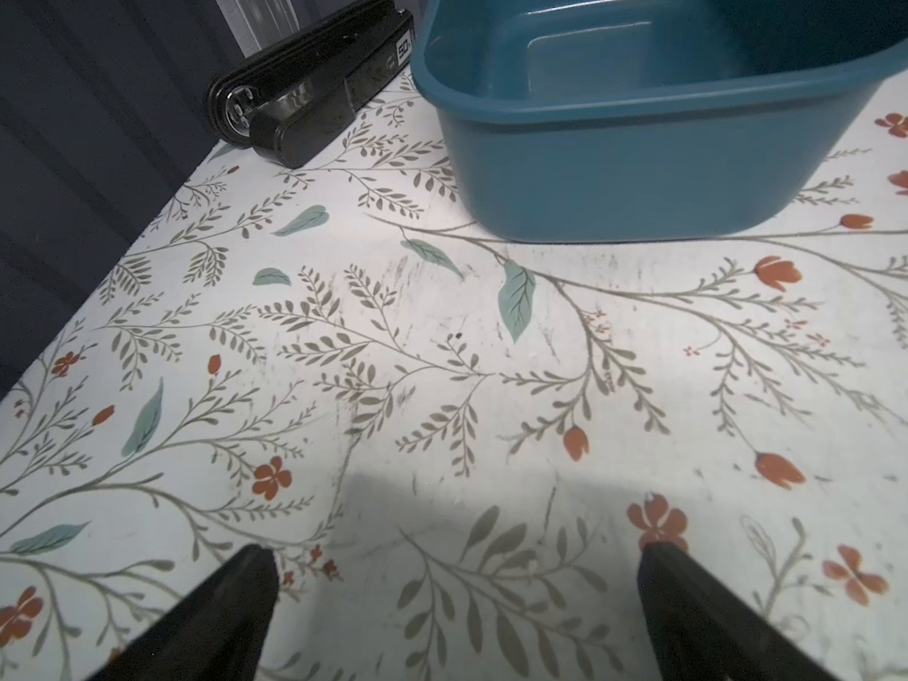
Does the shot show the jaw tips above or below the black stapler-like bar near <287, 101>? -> below
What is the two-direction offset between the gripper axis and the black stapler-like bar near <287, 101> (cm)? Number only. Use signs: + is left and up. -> [10.1, 10.4]
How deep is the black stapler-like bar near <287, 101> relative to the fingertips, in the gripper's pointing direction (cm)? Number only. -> 21.0
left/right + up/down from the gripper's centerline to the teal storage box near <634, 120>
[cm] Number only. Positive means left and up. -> [-5.5, 9.1]
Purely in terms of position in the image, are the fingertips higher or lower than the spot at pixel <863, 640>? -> higher
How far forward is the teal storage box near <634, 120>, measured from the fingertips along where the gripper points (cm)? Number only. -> 6.9
